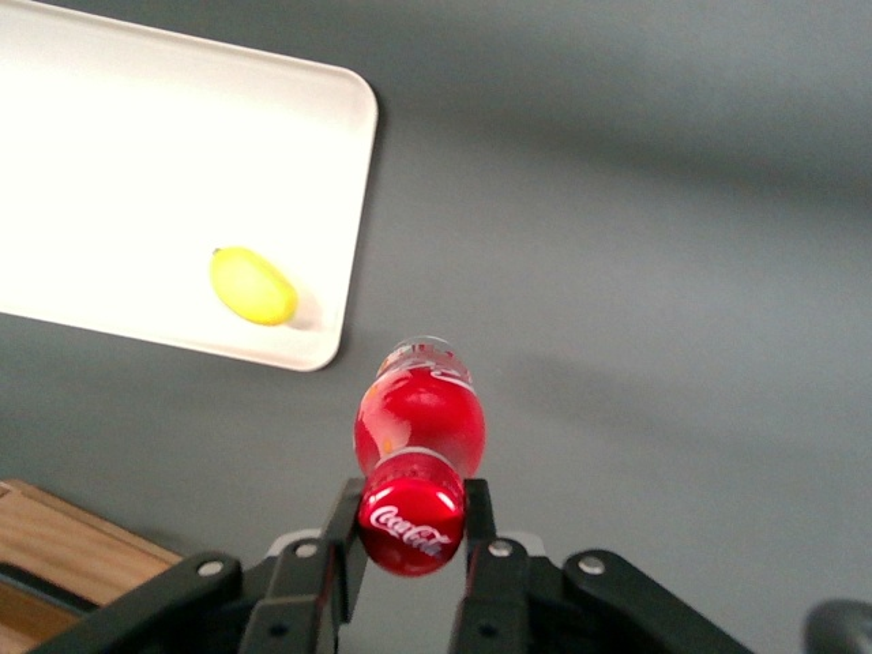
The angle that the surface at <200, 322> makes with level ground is 1 degree.
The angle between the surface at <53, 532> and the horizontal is 90 degrees.
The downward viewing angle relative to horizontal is 78 degrees.
